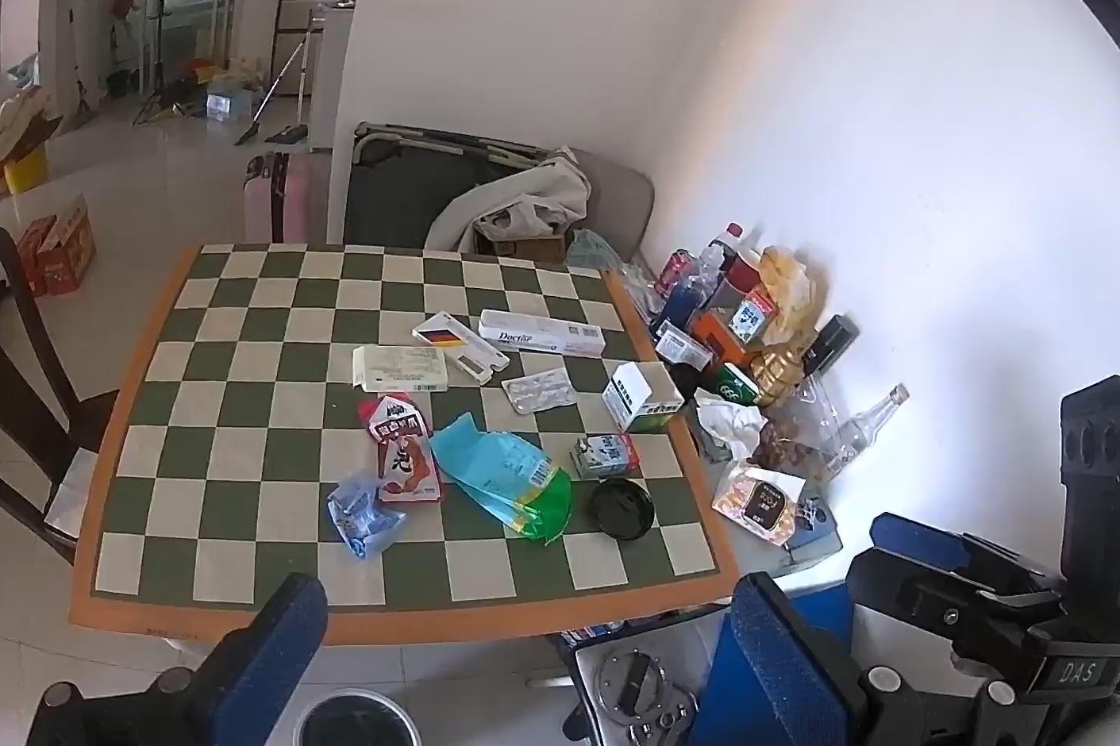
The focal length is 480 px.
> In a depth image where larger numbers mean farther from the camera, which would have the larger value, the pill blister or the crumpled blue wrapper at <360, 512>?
The pill blister.
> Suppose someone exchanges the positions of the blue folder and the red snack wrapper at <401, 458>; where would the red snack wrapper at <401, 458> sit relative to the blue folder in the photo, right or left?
Right.
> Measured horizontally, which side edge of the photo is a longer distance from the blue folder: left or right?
Left.
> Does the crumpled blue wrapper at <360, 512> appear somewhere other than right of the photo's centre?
Yes.
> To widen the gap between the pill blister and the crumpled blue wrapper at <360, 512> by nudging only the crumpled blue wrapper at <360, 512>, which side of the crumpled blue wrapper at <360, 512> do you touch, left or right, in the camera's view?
Right.
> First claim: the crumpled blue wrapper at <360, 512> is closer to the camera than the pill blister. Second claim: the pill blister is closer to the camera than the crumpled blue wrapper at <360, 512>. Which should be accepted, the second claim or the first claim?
The first claim.
